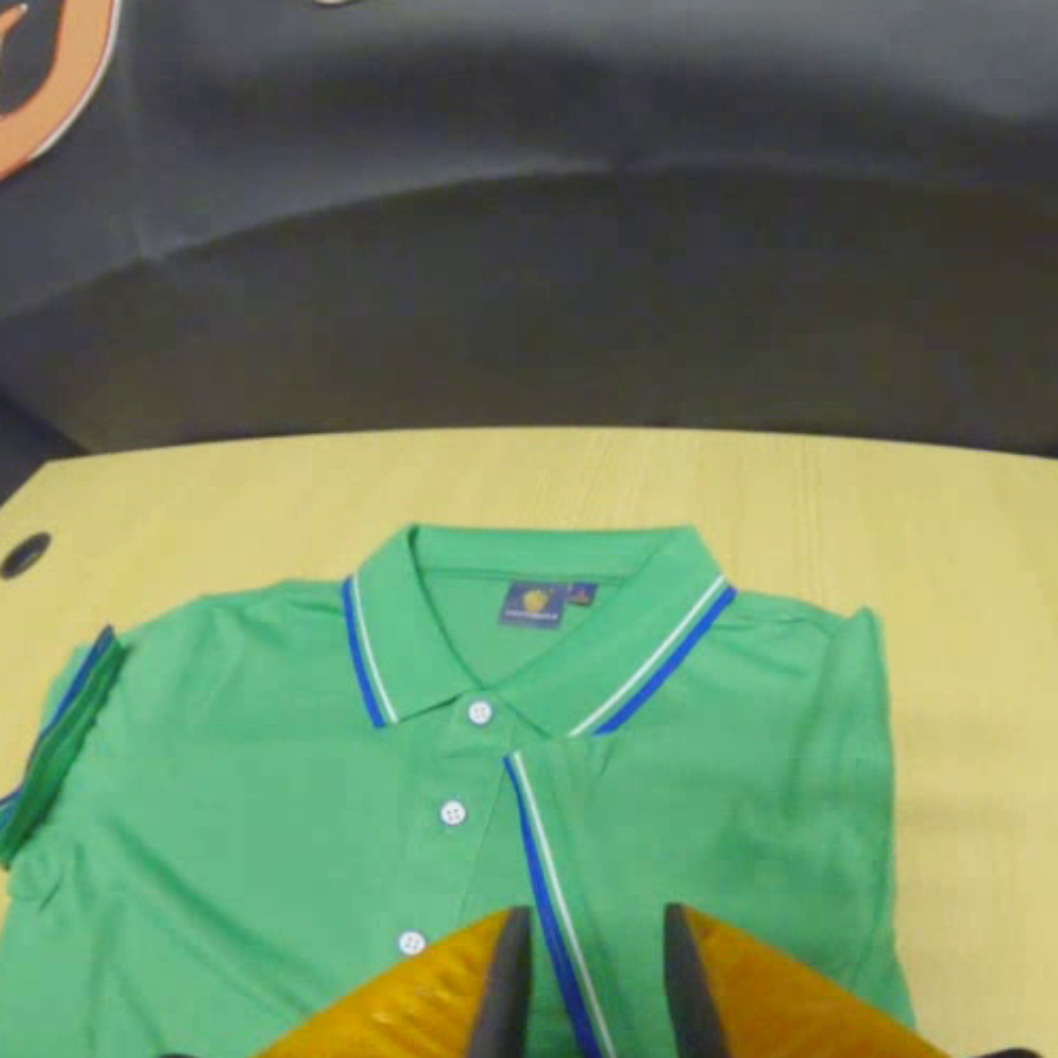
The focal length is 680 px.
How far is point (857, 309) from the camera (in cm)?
30.7
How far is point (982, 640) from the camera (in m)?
0.27
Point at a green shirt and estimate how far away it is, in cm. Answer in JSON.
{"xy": [457, 736], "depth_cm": 25.5}
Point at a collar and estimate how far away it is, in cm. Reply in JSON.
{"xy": [578, 687], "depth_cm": 26.8}
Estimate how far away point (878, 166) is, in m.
0.23
